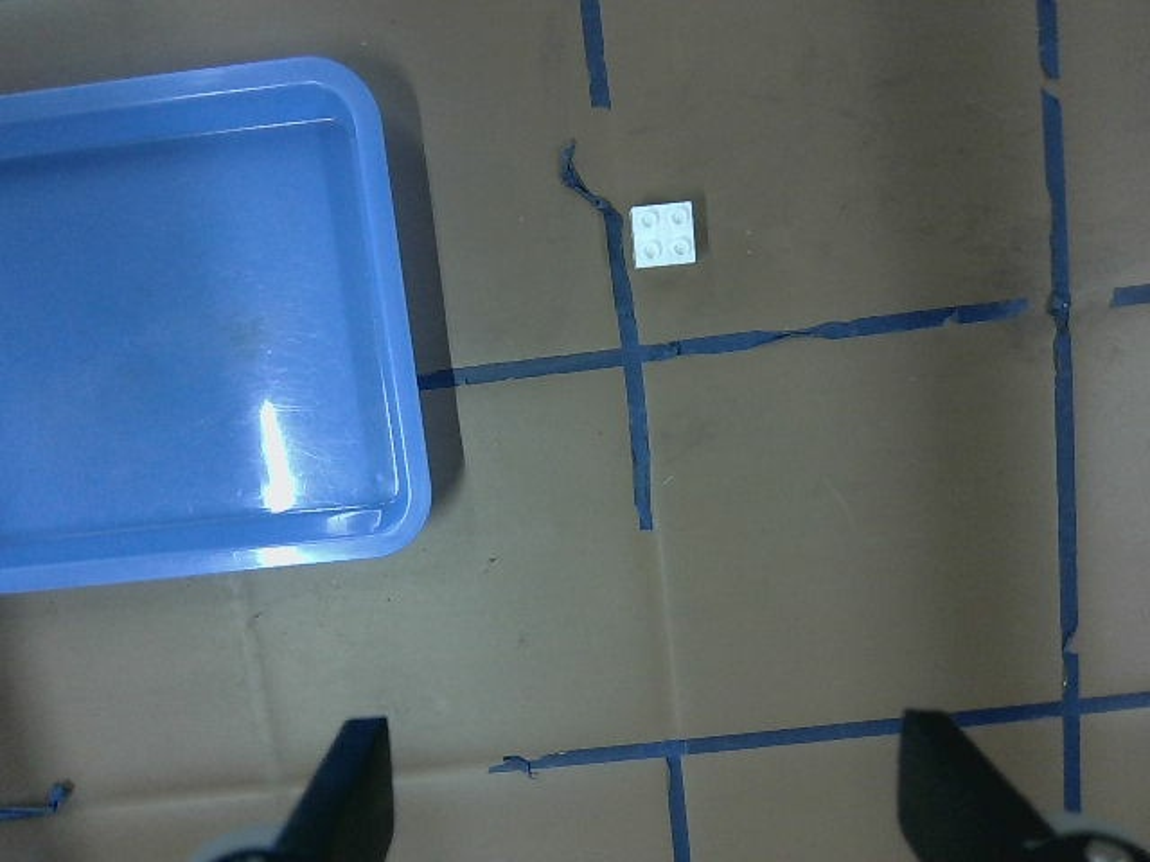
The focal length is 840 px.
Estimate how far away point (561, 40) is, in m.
0.44
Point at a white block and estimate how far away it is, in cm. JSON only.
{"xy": [660, 228], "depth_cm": 43.5}
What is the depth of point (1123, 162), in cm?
44.4
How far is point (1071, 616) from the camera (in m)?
0.48
